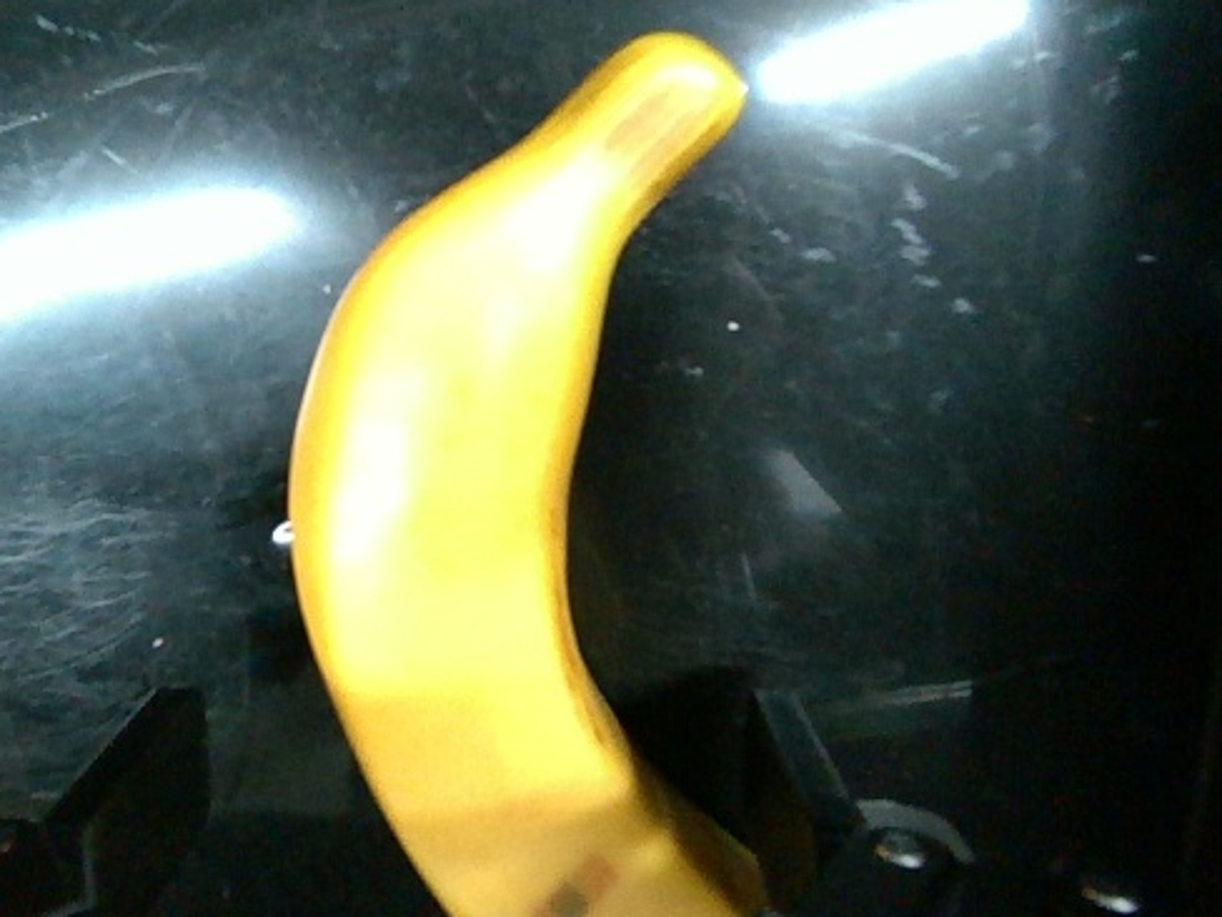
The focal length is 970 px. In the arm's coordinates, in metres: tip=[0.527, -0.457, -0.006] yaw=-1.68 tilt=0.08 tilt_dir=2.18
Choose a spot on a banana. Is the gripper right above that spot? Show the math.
Banana: pixel (446, 389)
Going straight down, the gripper lands at: (475, 748)
Offset right in the picture ≈ 0.004 m
Offset up in the picture ≈ 0.068 m
Picture right, in the arm's axes = (cos(yaw), sin(yaw)) = (cos(-1.68), sin(-1.68)) = (-0.109, -0.994)
Picture up, in the arm's axes = (-sin(yaw), cos(yaw)) = (0.994, -0.109)
Move = offset right × picture right + offset up × picture up = 0.004 × (-0.109, -0.994) + 0.068 × (0.994, -0.109) = (0.067, -0.011) m
Target = tip + move = (0.527, -0.457) + (0.067, -0.011) = (0.594, -0.468) m
Length of the move = √(0.067² + (-0.011)²) = 0.068 m
Lined up (within 0.02 m)? 0.068 ≥ 0.02, so no
